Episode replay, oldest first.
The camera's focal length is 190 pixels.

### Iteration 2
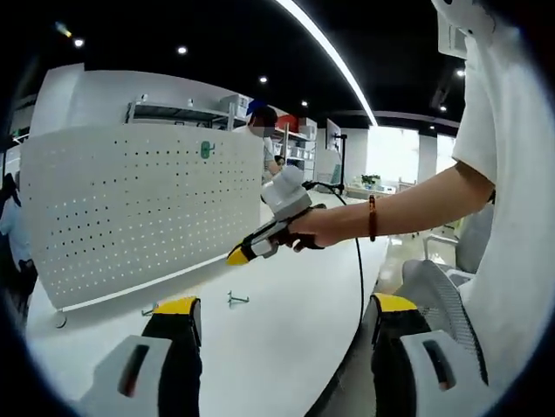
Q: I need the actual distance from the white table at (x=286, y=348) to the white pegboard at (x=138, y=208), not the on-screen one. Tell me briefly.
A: I get 396 mm.
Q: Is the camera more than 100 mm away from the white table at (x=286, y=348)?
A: yes

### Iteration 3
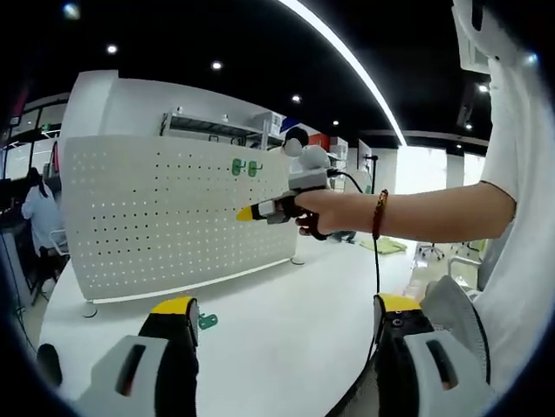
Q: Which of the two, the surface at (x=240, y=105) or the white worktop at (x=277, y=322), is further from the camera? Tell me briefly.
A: That's the surface at (x=240, y=105).

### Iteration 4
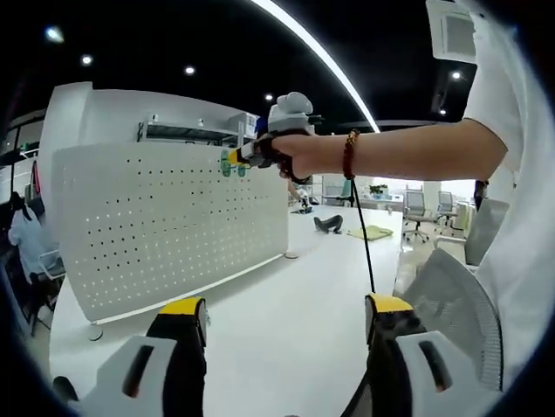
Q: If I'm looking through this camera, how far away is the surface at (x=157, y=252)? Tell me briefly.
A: Depth: 338 mm.

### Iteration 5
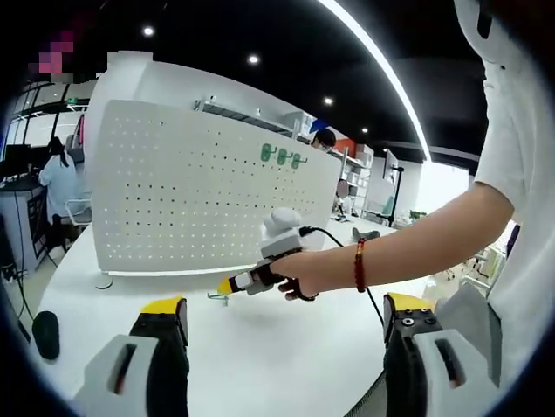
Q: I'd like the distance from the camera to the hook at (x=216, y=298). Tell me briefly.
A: Roughly 337 mm from the viewpoint.
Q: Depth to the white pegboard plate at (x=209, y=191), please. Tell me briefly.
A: It's about 386 mm away.

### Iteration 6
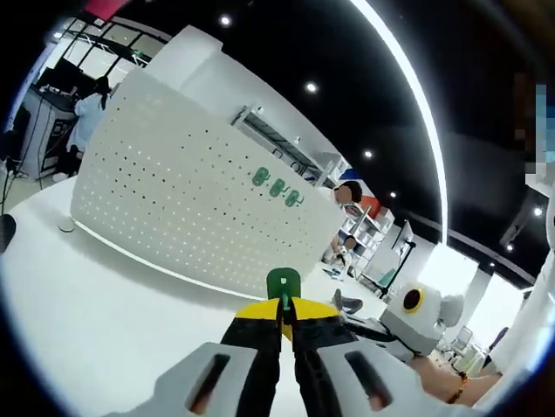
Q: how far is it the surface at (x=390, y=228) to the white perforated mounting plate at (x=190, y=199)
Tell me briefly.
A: Around 5681 mm, point to point.
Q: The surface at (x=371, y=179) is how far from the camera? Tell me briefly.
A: It's 4121 mm away.

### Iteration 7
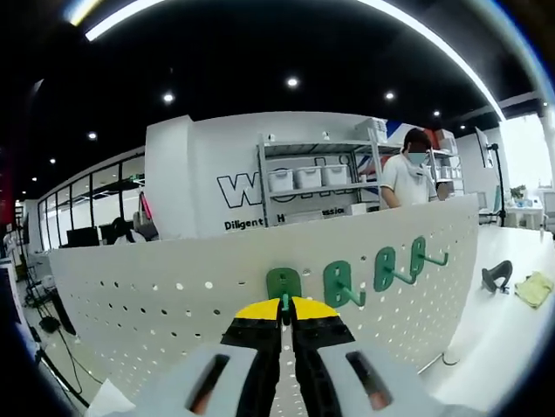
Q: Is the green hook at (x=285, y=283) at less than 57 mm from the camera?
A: no
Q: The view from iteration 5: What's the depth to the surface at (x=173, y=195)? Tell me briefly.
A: Estimated at 339 mm.
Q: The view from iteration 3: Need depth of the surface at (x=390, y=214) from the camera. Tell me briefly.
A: Maybe 206 mm.
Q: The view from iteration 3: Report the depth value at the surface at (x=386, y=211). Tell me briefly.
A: That's 210 mm.
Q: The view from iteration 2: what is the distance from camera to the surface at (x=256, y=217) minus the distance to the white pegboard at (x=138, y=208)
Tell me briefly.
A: My estimate is 313 mm.
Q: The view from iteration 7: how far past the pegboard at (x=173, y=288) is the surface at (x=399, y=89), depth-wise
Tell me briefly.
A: by 2032 mm
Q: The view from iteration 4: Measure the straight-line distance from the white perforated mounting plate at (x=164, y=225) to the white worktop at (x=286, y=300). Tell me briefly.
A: roughly 332 mm
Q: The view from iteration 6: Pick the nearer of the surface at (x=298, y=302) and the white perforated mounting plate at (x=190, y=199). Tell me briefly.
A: The surface at (x=298, y=302) sits closer.
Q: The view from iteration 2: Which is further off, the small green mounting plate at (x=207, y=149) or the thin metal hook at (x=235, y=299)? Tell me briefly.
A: The small green mounting plate, I'd say.
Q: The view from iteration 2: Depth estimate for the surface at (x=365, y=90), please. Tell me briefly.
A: 3077 mm, roughly.
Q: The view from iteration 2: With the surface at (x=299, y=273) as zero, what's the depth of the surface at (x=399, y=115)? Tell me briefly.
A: The surface at (x=399, y=115) sits 3047 mm further back.
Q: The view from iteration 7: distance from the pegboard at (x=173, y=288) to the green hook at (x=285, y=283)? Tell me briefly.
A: My estimate is 91 mm.
